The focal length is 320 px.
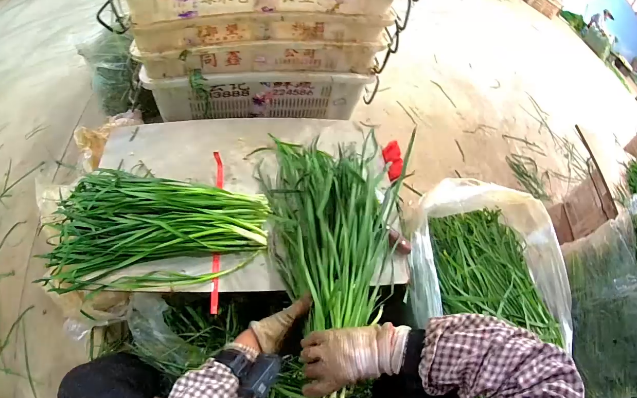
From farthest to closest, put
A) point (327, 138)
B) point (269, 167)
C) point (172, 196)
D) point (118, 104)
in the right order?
point (118, 104) > point (327, 138) > point (269, 167) > point (172, 196)

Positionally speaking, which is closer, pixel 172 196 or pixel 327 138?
pixel 172 196

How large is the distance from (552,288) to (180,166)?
0.963 meters

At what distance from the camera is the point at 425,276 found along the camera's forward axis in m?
0.592

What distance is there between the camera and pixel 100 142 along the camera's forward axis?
0.750 metres

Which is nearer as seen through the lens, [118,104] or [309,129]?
[309,129]

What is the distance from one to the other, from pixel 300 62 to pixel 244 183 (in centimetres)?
36.9

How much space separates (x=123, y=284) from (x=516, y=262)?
2.968 feet

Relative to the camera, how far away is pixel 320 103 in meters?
0.935

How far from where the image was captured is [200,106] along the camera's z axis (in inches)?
32.86

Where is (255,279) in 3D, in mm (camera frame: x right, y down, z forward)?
(-111, 143, 540)

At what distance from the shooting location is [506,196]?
667 millimetres

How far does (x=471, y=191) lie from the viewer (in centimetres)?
65.7

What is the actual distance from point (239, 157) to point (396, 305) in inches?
18.50

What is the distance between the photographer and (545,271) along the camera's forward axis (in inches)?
26.30

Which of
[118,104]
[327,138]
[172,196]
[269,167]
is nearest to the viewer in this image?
[172,196]

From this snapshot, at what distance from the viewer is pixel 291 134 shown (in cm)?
73.7

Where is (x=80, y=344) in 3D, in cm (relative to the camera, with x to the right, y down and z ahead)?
(-68.3, 40.0, 64.2)

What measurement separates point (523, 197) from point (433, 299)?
1.138 feet

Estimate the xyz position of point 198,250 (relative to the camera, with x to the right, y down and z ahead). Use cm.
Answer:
(-21.4, 9.0, 53.2)

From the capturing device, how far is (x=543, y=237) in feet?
2.181

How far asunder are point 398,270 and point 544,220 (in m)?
0.418
